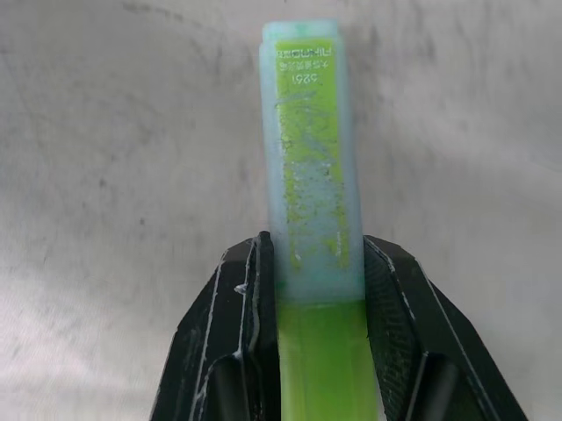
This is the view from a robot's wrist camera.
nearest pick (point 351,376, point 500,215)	Point 351,376
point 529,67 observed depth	10.7 centimeters
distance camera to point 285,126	8.7 centimeters
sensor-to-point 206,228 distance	10.1 centimeters
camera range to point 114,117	10.1 centimeters
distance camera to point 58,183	10.0 centimeters
